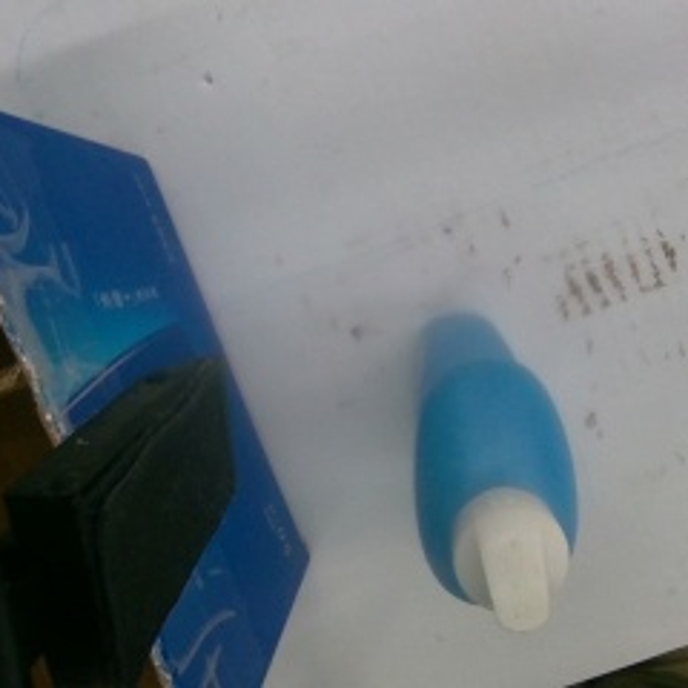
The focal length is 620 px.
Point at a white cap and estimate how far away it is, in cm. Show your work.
Pixel: (511, 546)
Opposite edges: (486, 607), (533, 496)
Span in the image = √((533 − 486)² + (607 − 496)²) = 121 px
Physical span ≈ 3.3 cm
Distance = focal length × physical span / span in the image = 620 × 3.3 / 121 = 16.9 cm
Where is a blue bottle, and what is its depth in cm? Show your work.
Pixel: (494, 465)
Opposite edges: (417, 471), (571, 471)
Span in the image = 571 − 417 = 154 px
Physical span ≈ 5.1 cm
Distance = focal length × physical span / span in the image = 620 × 5.1 / 154 = 20.5 cm
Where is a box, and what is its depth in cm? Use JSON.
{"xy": [4, 290], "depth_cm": 18.2}
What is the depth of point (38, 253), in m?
0.20
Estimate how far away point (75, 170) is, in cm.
25.3
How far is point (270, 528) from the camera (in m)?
0.33
